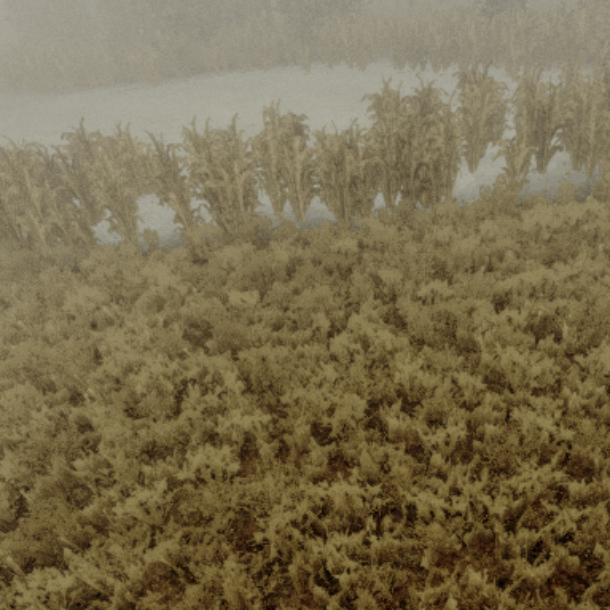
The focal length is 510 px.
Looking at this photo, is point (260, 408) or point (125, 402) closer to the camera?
point (260, 408)

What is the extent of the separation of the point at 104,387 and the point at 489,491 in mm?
5381

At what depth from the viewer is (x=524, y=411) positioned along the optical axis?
522 centimetres

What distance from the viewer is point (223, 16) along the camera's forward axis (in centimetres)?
3018

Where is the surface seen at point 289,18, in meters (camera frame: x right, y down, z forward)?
(-0.52, -13.63, 27.17)

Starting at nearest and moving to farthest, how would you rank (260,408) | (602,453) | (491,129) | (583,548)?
1. (583,548)
2. (602,453)
3. (260,408)
4. (491,129)

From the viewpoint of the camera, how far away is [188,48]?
28715mm

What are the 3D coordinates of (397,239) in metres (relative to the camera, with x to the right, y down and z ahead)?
(1.65, -1.09, 8.98)

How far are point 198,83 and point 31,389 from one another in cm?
2178

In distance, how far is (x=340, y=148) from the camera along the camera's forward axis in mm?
10119

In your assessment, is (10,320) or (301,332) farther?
(10,320)

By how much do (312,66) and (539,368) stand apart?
23653 millimetres

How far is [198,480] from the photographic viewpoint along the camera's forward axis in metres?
5.93

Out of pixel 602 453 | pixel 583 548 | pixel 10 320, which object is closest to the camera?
pixel 583 548

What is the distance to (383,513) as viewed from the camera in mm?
5073

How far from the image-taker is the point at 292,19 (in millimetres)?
27346

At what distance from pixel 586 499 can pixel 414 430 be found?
76.0 inches

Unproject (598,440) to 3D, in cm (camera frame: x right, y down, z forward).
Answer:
(305, 140, 483)

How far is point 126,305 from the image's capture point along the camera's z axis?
29.8 feet

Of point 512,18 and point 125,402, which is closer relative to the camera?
point 125,402

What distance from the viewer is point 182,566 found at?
5.02 meters
